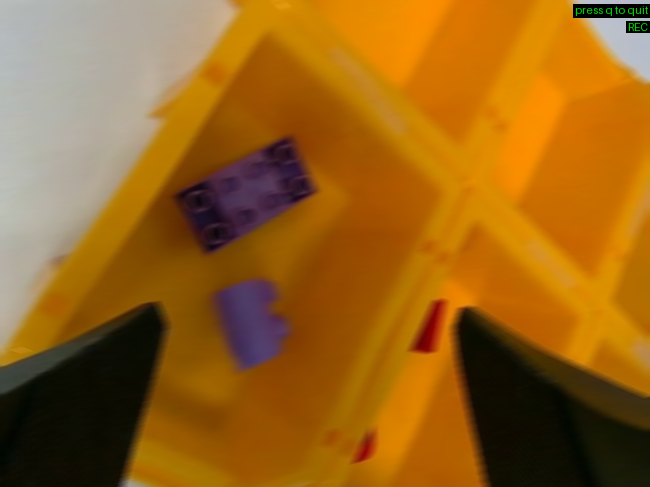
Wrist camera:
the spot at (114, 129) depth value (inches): 8.9
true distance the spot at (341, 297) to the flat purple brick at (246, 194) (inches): 2.5
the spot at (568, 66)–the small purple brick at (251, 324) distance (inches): 10.7
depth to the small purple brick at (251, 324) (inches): 9.4
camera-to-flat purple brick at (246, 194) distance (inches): 9.2
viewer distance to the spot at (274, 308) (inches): 10.4
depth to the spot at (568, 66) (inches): 13.5
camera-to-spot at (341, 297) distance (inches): 9.4
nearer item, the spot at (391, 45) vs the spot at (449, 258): spot at (449, 258)
